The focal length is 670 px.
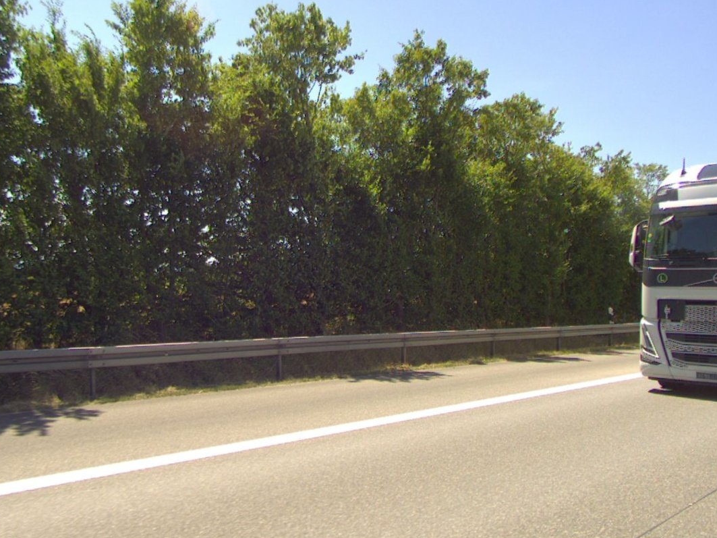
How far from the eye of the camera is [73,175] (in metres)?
12.2

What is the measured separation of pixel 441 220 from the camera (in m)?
22.0

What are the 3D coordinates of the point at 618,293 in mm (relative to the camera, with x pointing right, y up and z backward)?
(11271, -1084, -32060)

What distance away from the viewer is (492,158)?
24453mm

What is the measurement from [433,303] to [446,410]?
39.8ft

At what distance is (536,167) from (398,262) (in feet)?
26.5

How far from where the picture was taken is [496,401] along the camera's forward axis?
10.2 metres

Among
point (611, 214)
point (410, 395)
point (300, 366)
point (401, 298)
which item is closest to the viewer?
point (410, 395)

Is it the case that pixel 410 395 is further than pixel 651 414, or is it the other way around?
pixel 410 395

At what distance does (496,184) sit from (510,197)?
667 millimetres

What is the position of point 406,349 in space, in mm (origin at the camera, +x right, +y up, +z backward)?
(1058, -1795, -15918)

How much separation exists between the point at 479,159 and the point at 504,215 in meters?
2.69

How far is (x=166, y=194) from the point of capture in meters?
13.9

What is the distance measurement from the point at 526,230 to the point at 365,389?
16837 mm

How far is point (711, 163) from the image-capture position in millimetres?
12857

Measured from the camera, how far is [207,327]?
52.4ft

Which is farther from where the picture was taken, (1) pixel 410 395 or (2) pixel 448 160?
(2) pixel 448 160

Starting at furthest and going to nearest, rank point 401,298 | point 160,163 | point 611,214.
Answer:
1. point 611,214
2. point 401,298
3. point 160,163

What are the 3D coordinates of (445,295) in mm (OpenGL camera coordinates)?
(2681, -816, -22171)

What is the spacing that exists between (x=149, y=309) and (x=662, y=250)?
11.3 meters

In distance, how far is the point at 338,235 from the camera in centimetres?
1789

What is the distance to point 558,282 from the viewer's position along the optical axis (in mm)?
27667

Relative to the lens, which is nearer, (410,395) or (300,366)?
(410,395)
